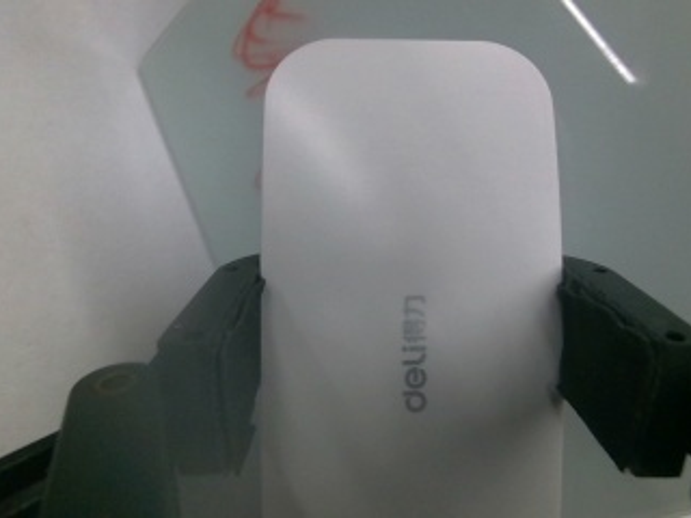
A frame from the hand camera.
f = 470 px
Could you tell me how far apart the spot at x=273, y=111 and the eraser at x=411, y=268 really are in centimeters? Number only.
3.8
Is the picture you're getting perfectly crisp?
No, it looks a little soft and grainy, though the main object is still easy to make out.
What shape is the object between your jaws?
Rectangular with rounded corners
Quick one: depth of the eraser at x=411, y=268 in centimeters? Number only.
7.9
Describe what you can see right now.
My dark gripper jaws are on either side of a white, smooth object with grey 'deli' lettering on it. Behind it is a glossy, pale grey-green surface with some red marks and a bright streak of reflected light. A plain whitish surface is visible to the left.
